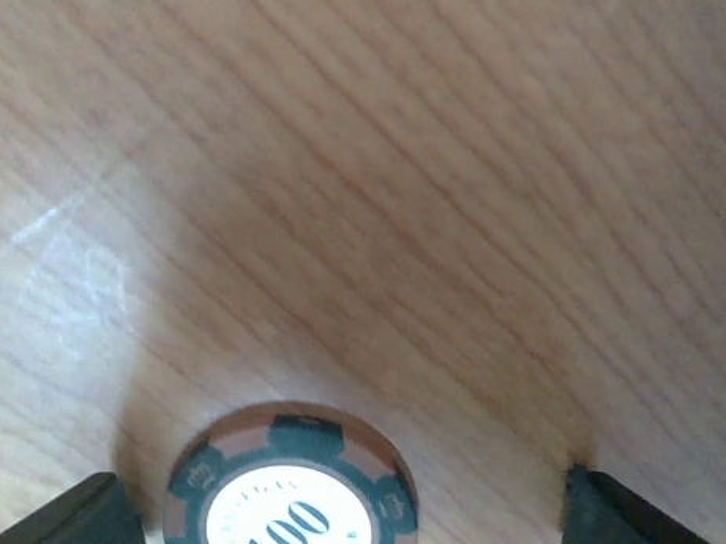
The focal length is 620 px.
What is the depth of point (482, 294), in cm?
8.5
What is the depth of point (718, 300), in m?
0.084
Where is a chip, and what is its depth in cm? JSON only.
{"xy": [292, 502], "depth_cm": 9.4}
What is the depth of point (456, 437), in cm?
9.2
